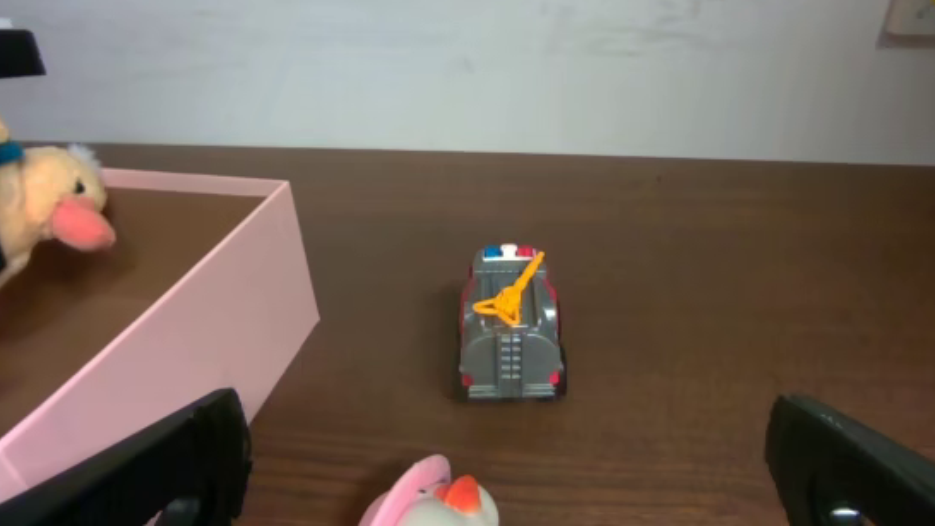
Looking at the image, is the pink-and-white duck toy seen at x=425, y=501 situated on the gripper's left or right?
Left

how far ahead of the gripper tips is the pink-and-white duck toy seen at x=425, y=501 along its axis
Approx. 0.082 m

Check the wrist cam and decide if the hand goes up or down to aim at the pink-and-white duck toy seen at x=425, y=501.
Down

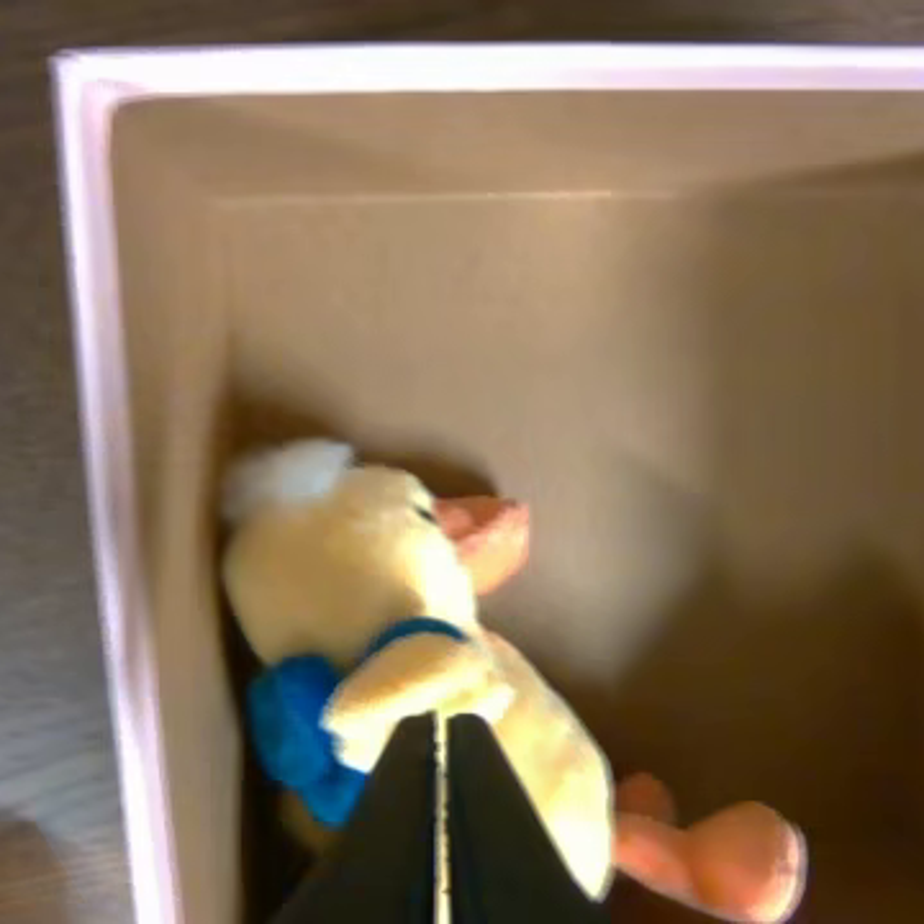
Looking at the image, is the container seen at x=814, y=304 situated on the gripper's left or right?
Right

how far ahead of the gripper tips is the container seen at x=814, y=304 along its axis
Approx. 0.142 m

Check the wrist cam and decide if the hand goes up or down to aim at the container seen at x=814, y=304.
Up

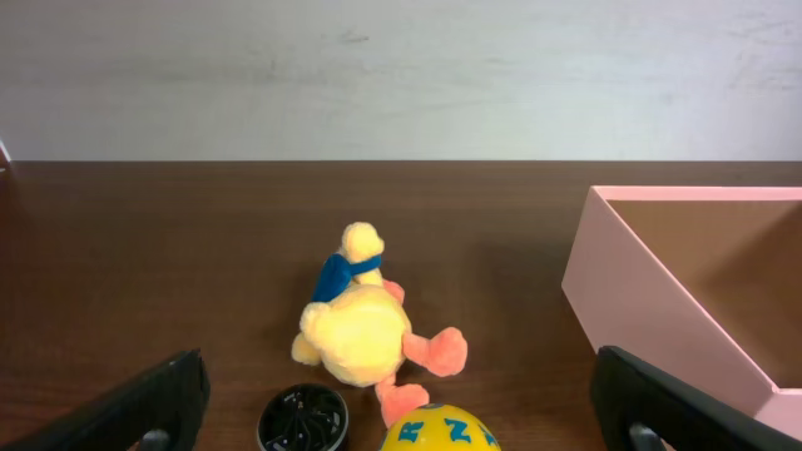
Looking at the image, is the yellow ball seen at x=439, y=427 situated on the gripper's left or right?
Right

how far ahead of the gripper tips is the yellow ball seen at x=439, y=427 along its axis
Approx. 0.058 m

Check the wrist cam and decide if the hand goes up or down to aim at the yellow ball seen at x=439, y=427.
Down

